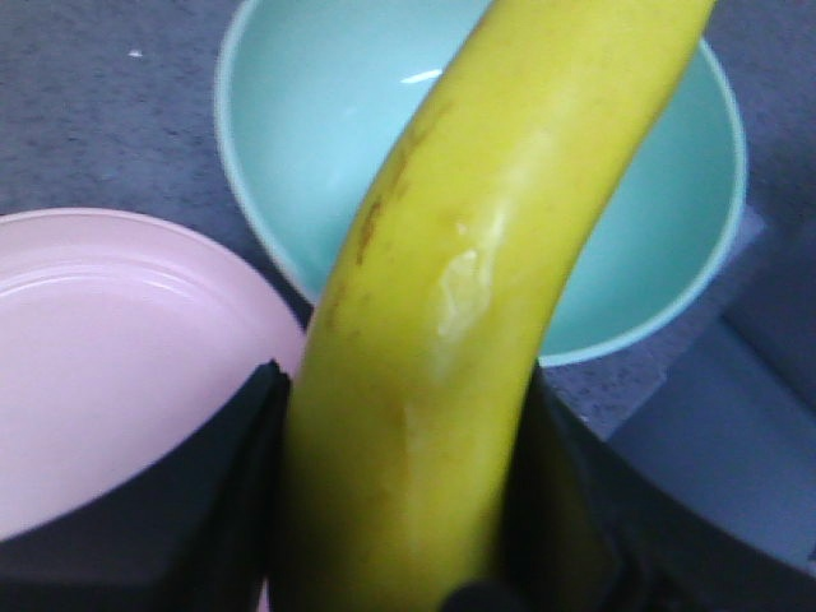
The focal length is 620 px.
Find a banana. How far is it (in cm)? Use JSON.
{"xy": [491, 190], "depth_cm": 9.4}
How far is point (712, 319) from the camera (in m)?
0.324
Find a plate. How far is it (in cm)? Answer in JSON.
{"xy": [137, 324], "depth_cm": 26.1}
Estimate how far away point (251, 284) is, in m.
0.263
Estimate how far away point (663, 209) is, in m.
0.263
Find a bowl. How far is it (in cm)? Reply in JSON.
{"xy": [321, 82], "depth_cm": 28.2}
